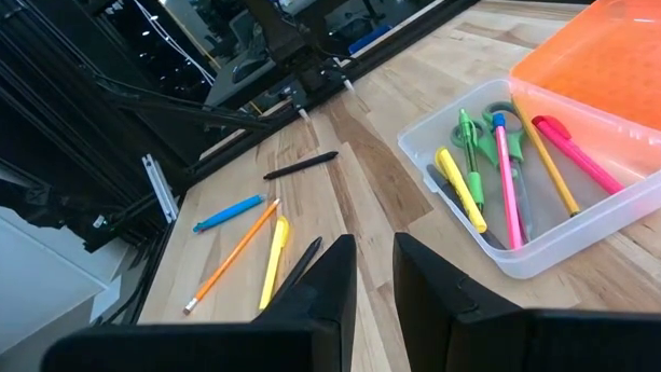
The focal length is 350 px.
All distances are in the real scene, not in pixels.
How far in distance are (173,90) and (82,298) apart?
2069 millimetres

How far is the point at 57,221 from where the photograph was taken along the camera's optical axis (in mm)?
760

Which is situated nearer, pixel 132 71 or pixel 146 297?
pixel 146 297

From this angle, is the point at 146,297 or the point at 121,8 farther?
the point at 121,8

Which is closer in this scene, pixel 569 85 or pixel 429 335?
pixel 429 335

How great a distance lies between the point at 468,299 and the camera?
0.206ft

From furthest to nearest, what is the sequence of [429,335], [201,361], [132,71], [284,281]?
[132,71], [284,281], [429,335], [201,361]

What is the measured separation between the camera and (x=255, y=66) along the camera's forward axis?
103.6cm

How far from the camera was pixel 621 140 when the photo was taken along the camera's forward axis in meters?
0.25

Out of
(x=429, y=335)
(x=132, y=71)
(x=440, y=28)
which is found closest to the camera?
(x=429, y=335)

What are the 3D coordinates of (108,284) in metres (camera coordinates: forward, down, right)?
(3.044, 0.854, -1.933)

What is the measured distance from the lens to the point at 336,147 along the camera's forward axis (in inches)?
20.98

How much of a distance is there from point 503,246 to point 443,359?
220 millimetres

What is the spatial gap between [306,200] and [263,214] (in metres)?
0.07

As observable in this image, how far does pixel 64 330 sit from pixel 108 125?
3.09 meters

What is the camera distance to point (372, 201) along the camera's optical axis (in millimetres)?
387

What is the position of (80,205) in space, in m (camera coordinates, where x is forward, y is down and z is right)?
(0.780, 0.043, -0.557)

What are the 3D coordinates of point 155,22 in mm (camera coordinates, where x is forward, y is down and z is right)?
(3253, -1525, -1624)

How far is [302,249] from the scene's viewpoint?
1.280ft

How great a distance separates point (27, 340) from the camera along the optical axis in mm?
3109

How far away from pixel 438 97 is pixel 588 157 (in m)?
0.24

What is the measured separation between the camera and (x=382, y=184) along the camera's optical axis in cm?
39.9

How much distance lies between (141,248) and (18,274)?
87.4 centimetres
